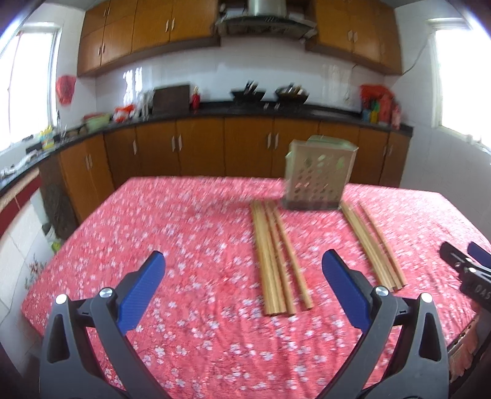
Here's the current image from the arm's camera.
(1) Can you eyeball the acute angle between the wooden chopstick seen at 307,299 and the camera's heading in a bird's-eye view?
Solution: 5°
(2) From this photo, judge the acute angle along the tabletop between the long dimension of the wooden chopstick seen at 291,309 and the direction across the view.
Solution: 88°
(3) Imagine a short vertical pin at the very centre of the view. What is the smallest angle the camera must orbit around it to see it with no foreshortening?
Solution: 29°
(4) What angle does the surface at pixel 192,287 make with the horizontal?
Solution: 0°
